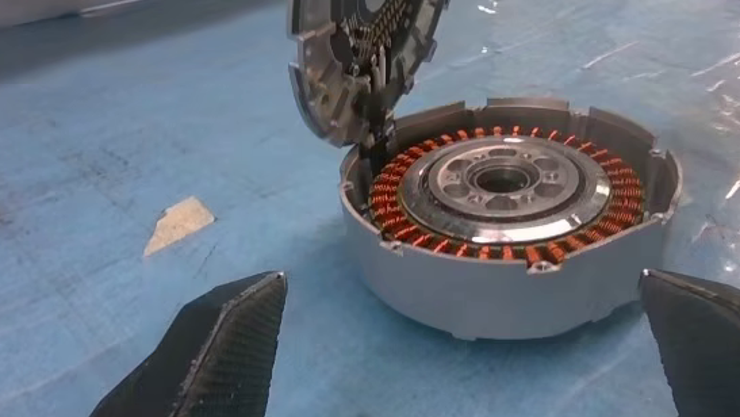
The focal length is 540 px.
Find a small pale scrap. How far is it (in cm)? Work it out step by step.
Location: (180, 221)
Opposite edges: (149, 238), (206, 206)
Span in the image = √((206 - 149)² + (238 - 206)²) = 65 px
Actual span ≈ 2.4 cm
Depth = focal length · actual span / span in the image = 540 · 2.4 / 65 = 19.9 cm
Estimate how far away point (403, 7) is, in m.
0.17
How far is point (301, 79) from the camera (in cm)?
12.8
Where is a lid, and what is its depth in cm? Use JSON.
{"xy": [368, 19], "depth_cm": 15.0}
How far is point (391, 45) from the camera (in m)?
0.17
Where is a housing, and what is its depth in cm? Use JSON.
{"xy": [512, 229], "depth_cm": 13.8}
